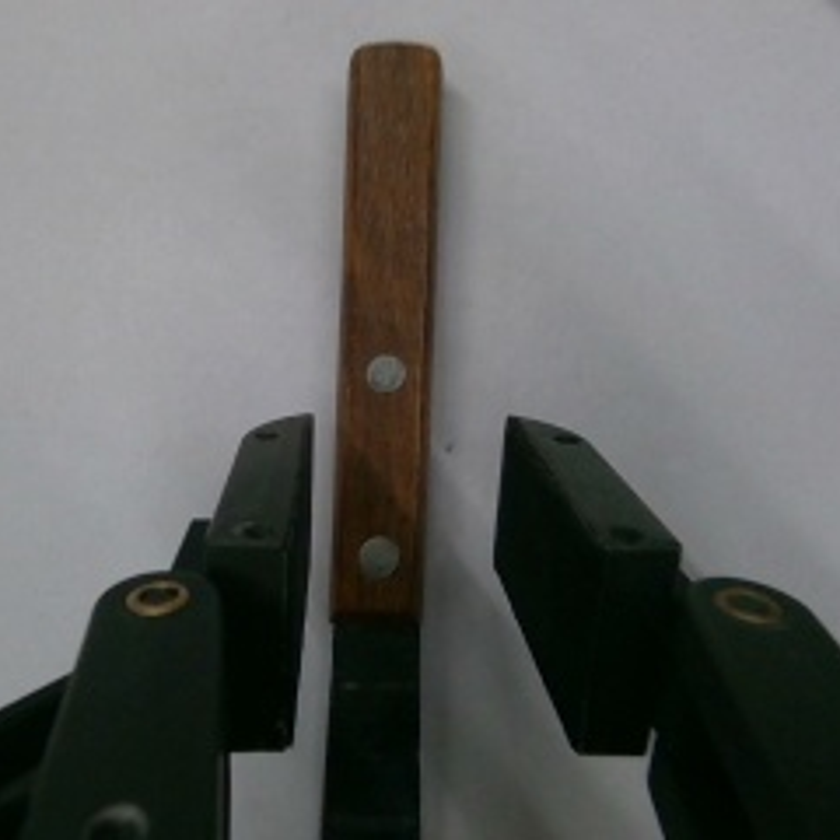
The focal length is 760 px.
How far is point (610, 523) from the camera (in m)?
0.072
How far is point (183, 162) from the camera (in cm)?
13.7
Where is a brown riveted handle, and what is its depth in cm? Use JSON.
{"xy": [397, 68], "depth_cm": 12.6}
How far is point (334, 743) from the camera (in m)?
0.088
